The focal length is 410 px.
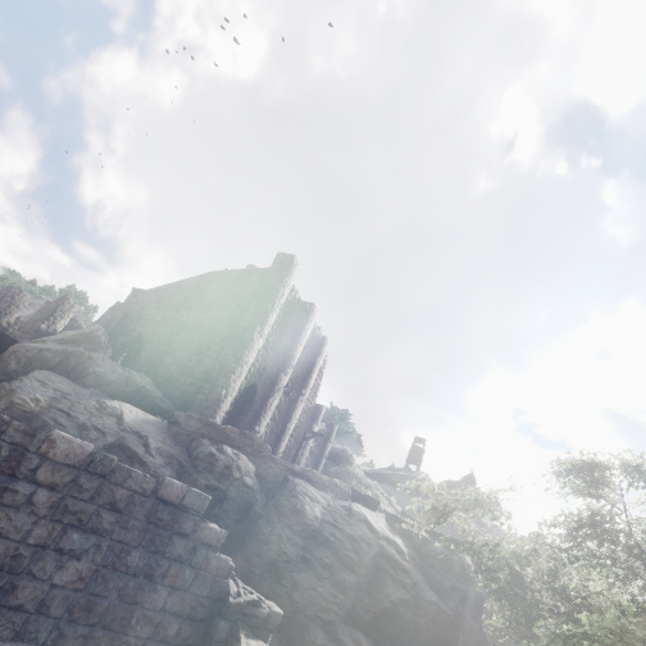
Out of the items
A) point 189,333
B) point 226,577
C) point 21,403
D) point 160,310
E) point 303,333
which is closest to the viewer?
point 226,577

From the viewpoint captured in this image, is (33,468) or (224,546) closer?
(33,468)

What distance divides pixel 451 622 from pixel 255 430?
50.7 ft

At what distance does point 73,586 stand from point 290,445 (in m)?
26.6

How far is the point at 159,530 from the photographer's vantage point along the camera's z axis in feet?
25.6

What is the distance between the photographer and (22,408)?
47.7ft

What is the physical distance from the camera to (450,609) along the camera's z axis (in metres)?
15.5

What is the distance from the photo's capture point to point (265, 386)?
27605 mm

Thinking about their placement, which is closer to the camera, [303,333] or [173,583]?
[173,583]

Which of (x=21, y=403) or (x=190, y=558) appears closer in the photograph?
(x=190, y=558)

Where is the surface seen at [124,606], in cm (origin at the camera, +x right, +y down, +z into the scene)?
(-349, 506, 725)

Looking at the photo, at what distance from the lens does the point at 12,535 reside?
21.7 ft

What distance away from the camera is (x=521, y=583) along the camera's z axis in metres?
7.06

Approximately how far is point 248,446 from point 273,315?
31.5 feet

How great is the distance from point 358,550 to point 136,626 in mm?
9975

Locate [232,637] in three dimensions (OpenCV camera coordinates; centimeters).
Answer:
(-176, 618, 778)

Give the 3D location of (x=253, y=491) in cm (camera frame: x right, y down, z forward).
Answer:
(-276, 681, 1627)

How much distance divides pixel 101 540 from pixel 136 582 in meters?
1.04

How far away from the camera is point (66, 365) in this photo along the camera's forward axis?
18157 millimetres

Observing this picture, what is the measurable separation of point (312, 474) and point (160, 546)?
11716 millimetres

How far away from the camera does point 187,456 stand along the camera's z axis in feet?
55.0

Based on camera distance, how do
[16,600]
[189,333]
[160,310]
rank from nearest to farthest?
[16,600] → [189,333] → [160,310]

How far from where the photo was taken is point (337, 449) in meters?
49.9
